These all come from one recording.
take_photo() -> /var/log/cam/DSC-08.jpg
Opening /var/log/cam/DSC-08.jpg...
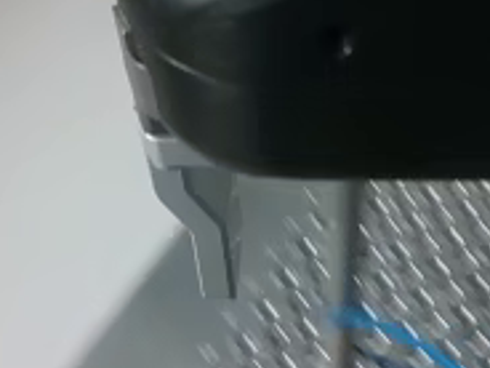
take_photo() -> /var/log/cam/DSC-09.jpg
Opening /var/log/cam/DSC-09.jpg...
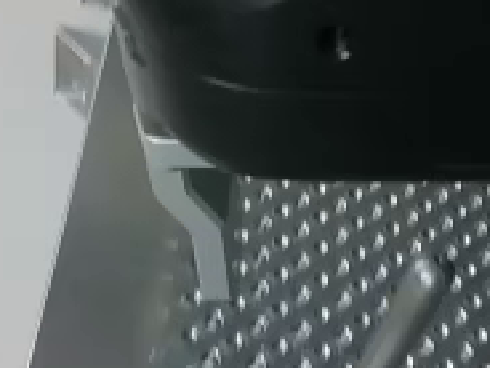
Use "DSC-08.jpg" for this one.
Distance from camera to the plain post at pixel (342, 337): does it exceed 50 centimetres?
no
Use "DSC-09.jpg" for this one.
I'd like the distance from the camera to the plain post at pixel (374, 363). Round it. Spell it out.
twenty-three centimetres
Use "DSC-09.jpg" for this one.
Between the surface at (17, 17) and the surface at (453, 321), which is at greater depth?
the surface at (17, 17)
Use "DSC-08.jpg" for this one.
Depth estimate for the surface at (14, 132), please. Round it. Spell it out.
forty-five centimetres
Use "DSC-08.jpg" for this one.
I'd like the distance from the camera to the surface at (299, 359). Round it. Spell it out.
thirty-five centimetres
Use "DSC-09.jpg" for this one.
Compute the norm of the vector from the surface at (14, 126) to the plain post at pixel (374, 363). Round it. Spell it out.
twenty-seven centimetres
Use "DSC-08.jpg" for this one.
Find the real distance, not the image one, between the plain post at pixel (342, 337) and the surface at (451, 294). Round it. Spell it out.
eleven centimetres
